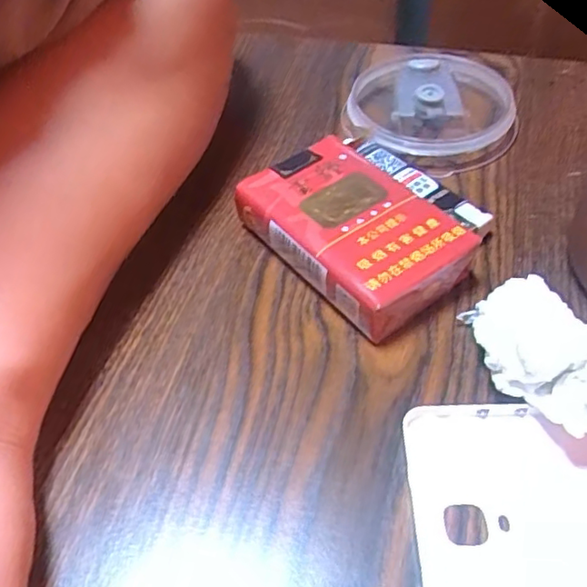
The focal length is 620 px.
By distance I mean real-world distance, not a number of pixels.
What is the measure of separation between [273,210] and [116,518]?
0.407 ft

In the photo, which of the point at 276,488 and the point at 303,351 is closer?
the point at 276,488

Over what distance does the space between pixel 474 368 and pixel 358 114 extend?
0.469 ft

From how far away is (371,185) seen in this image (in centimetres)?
24.7

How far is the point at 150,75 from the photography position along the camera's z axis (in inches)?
9.26

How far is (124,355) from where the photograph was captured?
22.8 centimetres

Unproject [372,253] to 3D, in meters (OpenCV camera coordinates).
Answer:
(0.028, -0.015, 0.224)

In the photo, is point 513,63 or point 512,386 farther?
point 513,63

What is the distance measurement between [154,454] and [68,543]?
0.035 m

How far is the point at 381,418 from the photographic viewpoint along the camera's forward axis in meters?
0.204

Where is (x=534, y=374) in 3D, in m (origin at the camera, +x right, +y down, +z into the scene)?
(0.074, 0.025, 0.190)

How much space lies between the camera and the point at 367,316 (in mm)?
217

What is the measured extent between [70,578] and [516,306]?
0.163 metres

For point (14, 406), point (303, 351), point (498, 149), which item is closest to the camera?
point (14, 406)

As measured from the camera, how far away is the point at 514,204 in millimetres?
270

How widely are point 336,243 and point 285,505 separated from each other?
94mm

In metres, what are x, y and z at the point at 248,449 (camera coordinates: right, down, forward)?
(-0.014, 0.050, 0.200)

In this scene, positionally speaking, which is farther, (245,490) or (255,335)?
(255,335)

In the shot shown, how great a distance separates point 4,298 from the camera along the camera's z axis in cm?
18.7

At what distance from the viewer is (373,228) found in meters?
0.231

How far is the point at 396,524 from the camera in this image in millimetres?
181

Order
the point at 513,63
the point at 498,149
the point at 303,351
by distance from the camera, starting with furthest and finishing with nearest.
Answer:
the point at 513,63 > the point at 498,149 > the point at 303,351
